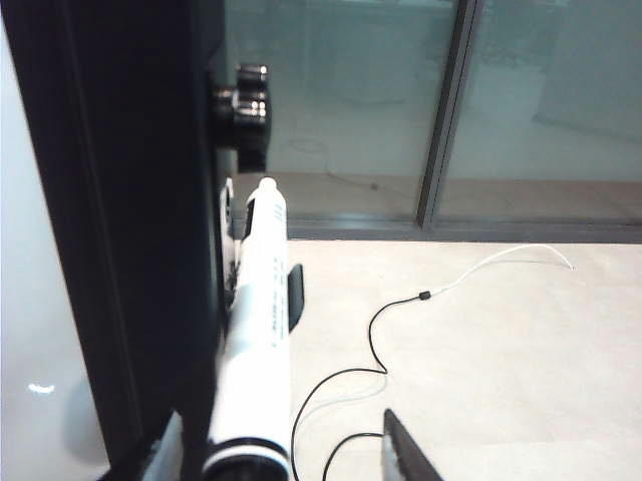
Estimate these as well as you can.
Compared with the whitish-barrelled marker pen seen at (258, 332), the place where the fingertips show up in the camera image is lower.
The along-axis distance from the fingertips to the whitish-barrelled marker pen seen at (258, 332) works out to 0.02 m.
